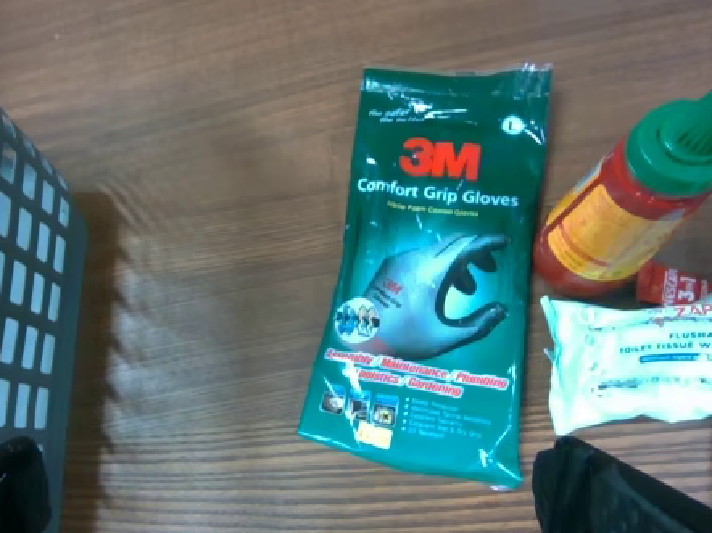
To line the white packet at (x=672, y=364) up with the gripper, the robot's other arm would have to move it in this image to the left.
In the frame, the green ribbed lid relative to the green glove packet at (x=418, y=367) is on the right.
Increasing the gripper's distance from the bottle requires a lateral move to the left.
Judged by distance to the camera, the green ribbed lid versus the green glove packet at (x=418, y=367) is closer.
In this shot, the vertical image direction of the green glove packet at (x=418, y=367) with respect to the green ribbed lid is down.
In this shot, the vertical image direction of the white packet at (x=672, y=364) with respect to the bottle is down.
